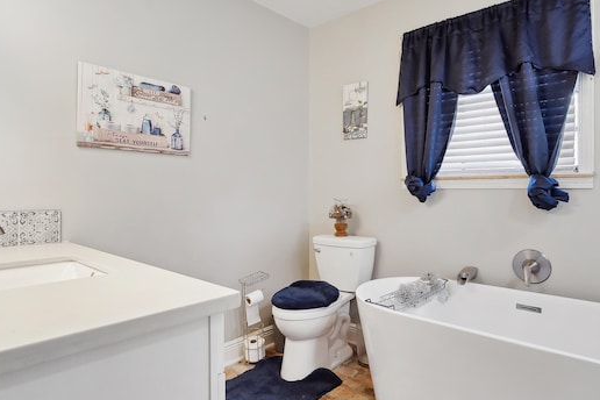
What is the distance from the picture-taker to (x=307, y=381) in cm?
218

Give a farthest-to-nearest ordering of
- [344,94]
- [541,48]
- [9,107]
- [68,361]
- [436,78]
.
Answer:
[344,94] → [436,78] → [541,48] → [9,107] → [68,361]

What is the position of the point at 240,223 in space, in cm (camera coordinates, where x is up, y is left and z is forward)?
(-16, 41, 256)

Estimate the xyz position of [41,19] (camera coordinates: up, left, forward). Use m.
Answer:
(0.83, 1.18, 1.69)

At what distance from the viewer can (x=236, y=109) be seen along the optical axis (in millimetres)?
2531

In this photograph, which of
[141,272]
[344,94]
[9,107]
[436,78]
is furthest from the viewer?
[344,94]

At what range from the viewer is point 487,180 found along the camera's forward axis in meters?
2.16

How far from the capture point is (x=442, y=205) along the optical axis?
2356 millimetres

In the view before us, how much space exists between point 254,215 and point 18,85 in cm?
150

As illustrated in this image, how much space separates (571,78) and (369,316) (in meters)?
1.57

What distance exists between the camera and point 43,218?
1.69 m

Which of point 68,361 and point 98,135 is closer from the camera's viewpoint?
point 68,361

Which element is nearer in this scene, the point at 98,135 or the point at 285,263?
the point at 98,135

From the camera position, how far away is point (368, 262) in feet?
8.44

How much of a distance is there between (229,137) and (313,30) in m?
1.27

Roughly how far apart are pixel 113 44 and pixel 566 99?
2349 millimetres

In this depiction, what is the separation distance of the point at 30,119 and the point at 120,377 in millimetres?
1501

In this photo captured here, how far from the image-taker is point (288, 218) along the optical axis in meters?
2.91

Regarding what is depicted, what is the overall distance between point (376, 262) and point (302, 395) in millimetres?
1034

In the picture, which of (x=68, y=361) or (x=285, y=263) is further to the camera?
(x=285, y=263)

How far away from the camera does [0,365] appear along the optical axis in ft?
1.75

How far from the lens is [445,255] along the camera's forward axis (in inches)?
92.2

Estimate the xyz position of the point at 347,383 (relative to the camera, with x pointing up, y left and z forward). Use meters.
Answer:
(-1.07, -0.28, 2.20)
